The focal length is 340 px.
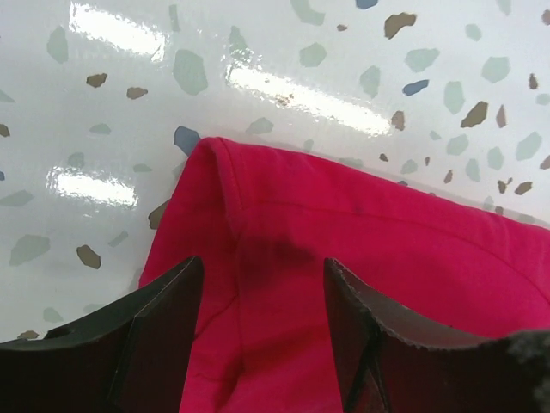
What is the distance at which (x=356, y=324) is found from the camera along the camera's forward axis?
9.1 centimetres

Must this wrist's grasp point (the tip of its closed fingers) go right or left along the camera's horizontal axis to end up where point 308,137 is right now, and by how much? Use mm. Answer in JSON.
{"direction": "right", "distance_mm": 23}

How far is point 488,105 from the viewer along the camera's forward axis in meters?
0.20

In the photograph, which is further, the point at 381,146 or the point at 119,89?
the point at 381,146

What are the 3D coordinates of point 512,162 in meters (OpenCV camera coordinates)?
(0.150, -0.030, 0.215)

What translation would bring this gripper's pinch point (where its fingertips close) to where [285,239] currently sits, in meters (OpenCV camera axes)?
(0.011, -0.010, 0.010)

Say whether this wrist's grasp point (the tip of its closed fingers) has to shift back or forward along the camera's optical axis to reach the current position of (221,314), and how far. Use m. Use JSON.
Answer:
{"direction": "forward", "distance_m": 0.030}

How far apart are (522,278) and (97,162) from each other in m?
0.24

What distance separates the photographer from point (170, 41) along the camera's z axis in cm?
14.8

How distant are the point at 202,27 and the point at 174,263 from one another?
0.11 metres

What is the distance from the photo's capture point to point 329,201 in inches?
6.51

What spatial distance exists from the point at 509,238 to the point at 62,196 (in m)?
0.24

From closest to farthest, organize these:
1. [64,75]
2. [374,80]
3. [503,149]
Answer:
[64,75] → [374,80] → [503,149]

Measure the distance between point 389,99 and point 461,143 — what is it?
0.06 meters

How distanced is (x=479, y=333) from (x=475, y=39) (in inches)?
6.74

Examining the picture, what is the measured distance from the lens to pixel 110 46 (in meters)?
0.14

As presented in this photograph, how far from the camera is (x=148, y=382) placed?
0.281 feet

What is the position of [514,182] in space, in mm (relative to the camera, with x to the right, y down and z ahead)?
(155, -18, 220)

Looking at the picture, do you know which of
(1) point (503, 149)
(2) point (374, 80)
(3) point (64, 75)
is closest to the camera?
(3) point (64, 75)

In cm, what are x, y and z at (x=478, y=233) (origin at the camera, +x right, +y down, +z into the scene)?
(11.3, 1.4, 19.0)

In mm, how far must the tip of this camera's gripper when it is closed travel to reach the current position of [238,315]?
48

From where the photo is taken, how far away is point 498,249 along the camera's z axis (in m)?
0.19

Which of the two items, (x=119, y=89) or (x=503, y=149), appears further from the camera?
(x=503, y=149)

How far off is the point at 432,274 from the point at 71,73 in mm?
202

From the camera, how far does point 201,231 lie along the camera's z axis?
0.538 ft

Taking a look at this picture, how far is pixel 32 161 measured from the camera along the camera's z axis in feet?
0.48

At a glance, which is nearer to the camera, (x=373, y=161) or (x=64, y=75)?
(x=64, y=75)
